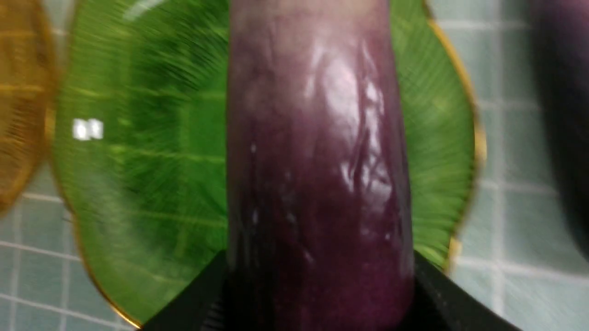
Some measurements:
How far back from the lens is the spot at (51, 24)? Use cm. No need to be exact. 30 centimetres.
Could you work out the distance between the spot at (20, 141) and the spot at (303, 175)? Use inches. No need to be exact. 12 inches.
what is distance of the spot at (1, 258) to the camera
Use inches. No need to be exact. 12 inches.
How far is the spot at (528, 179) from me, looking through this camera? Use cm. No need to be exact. 22 centimetres.
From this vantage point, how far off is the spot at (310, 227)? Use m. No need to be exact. 0.08 metres.
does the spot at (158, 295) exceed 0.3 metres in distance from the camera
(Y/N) N.
